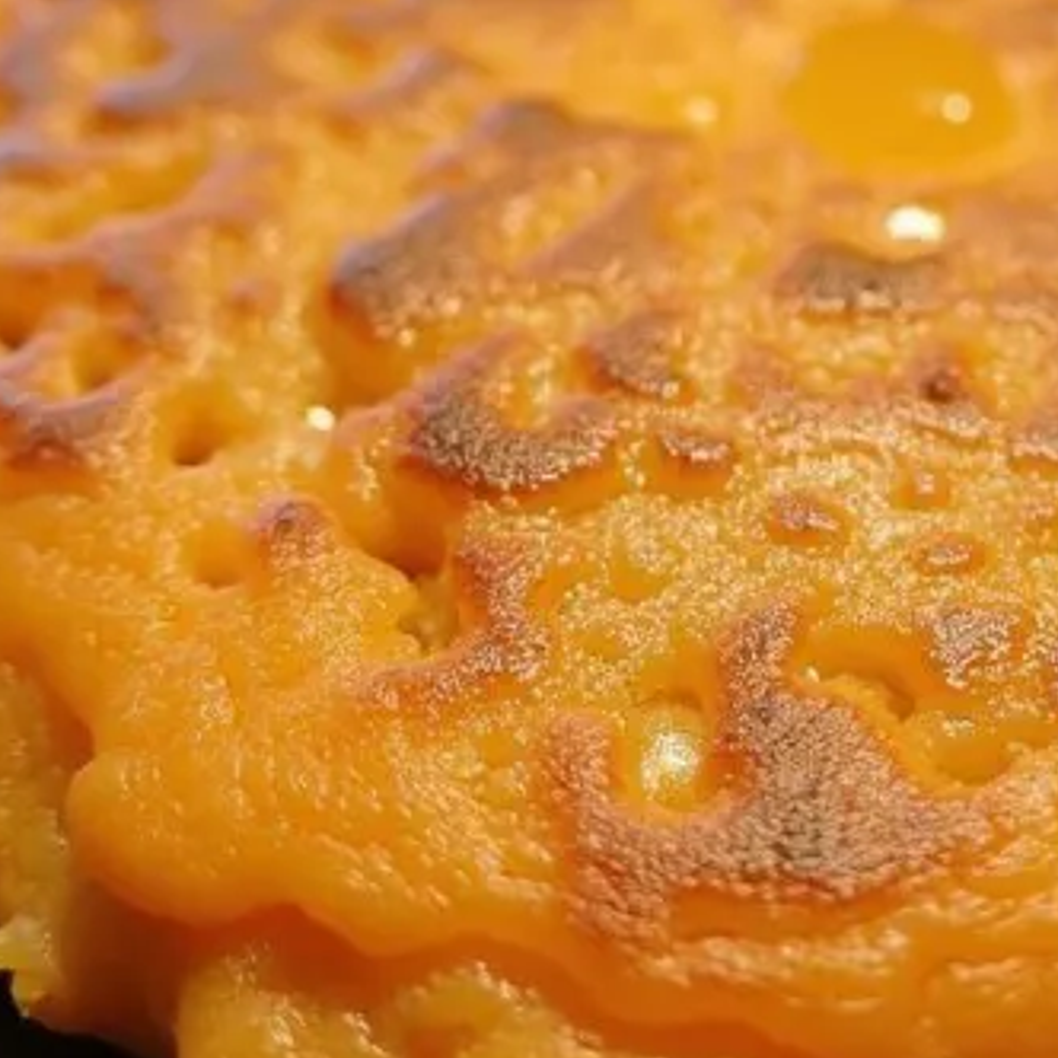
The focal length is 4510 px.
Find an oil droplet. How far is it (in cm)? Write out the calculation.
Location: (900, 97)
Edges: (788, 87), (1014, 109)
Span in the image = sqrt((1014 - 788)^2 + (109 - 87)^2) = 227 px
Actual span: about 1.0 cm
Depth = focal length * actual span / span in the image = 4510 * 1.0 / 227 = 19.9 cm
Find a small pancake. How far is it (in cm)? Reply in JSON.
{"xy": [817, 485], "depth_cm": 18.0}
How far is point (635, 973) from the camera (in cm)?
16.5
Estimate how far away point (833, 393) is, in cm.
18.4
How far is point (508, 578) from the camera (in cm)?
17.6
